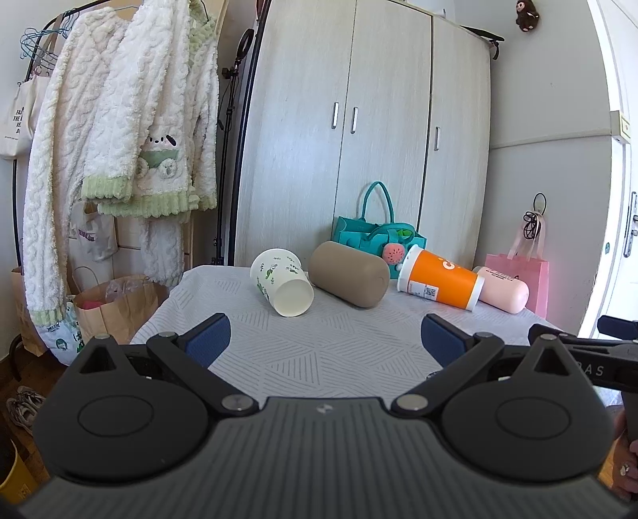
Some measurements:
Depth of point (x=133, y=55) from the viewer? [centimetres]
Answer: 43.0 cm.
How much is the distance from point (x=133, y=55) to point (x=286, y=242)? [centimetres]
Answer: 75.6 cm.
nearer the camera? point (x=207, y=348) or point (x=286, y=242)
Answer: Point (x=207, y=348).
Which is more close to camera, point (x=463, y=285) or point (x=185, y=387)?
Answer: Point (x=185, y=387).
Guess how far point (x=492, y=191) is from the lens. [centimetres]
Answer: 115.6 cm.
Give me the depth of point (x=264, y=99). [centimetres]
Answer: 89.7 cm.
